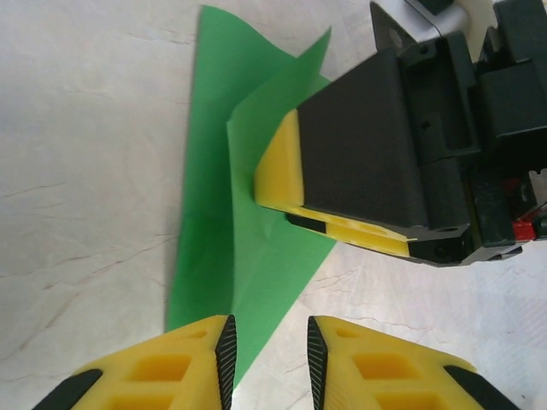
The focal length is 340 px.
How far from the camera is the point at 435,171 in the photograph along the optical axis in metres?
0.10

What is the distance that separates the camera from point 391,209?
0.09 metres

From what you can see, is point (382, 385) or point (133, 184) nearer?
point (382, 385)

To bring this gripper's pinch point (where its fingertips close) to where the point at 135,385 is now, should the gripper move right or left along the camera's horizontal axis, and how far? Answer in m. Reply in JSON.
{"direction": "left", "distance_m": 0.024}

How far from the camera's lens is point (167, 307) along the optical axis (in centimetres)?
13.3

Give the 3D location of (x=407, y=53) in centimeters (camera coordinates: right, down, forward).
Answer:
(4.5, -5.0, 10.8)

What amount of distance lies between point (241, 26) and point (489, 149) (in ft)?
0.43

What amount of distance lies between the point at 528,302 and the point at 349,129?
45.3 cm

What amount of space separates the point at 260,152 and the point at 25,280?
0.10 m

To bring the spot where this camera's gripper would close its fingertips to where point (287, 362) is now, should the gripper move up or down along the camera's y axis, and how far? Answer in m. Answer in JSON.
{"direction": "down", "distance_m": 0.043}

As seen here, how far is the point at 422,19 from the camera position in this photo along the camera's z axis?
0.14m

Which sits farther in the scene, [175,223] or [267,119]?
[267,119]

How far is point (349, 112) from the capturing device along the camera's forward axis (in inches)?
4.17

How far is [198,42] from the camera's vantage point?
153mm

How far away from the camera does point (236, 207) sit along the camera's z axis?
141mm

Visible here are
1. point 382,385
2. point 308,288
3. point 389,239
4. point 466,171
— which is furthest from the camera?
point 308,288

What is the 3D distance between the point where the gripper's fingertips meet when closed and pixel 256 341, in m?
0.07

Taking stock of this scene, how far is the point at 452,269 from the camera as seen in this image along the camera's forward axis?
29.2 cm

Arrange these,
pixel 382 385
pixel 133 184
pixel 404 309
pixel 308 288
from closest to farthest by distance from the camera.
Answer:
pixel 382 385
pixel 133 184
pixel 308 288
pixel 404 309

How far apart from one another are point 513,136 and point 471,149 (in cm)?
1.1

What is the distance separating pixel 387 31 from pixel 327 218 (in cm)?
11.6

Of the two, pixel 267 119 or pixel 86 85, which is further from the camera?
pixel 267 119

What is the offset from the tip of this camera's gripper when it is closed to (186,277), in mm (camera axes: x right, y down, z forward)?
(-35, -6, 46)

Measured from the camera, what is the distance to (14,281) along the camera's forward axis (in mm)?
103

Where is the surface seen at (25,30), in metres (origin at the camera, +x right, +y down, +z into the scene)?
(-0.082, -0.059, 0.111)

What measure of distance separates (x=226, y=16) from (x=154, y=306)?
0.14 m

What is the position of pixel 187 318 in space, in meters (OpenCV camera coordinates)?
(-0.033, 0.046, 0.137)
